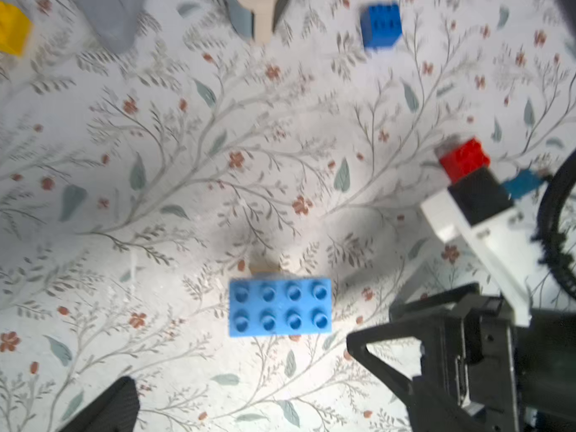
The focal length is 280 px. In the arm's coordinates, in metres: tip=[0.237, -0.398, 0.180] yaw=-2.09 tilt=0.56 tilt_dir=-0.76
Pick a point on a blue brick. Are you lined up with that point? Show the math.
Blue brick: pixel (271, 306)
Spot straight below the gripper: (252, 330)
Error right in the picture: about 0.011 m
Error up in the picture: about 0.013 m
Picture right, in the arm's axes = (cos(yaw), sin(yaw)) = (cos(-2.09), sin(-2.09)) = (-0.496, -0.868)
Picture up, in the arm's axes = (-sin(yaw), cos(yaw)) = (0.868, -0.496)
Move = error right * picture right + error up * picture up = 0.011 * (-0.496, -0.868) + 0.013 * (0.868, -0.496) = (0.006, -0.016) m
Target = tip + move = (0.237, -0.398) + (0.006, -0.016) = (0.243, -0.414) m
Distance to move = sqrt(0.006^2 + (-0.016)^2) = 0.017 m
Lined up (within 0.02 m)? 0.017 < 0.02, so yes
